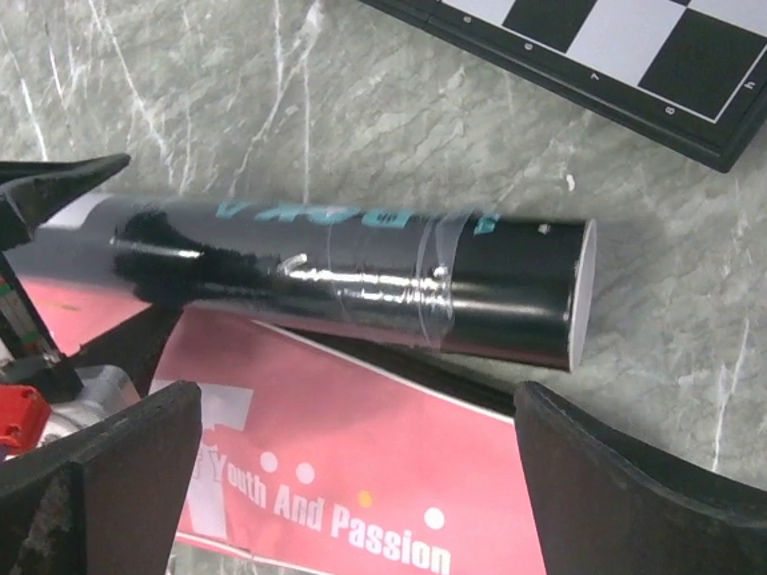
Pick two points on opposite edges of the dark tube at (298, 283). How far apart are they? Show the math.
Real span: about 5.9 cm
Edge pixels: (295, 327), (305, 206)
Span in the image = sqrt((305 - 295)^2 + (327 - 206)^2) = 121 px
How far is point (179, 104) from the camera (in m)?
0.399
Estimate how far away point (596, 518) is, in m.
0.093
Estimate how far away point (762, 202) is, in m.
0.245
